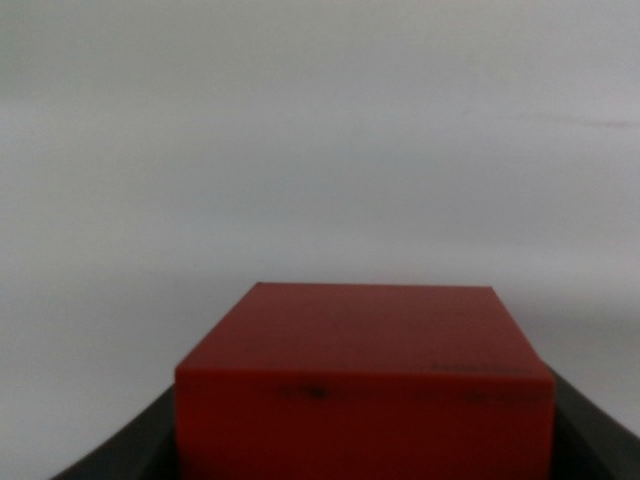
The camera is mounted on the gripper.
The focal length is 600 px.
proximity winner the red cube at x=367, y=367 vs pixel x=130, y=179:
red cube at x=367, y=367
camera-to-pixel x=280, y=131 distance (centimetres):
16.5
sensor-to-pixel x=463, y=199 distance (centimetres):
16.2
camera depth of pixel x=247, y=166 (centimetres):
16.6
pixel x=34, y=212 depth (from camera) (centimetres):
17.2
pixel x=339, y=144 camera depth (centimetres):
16.4
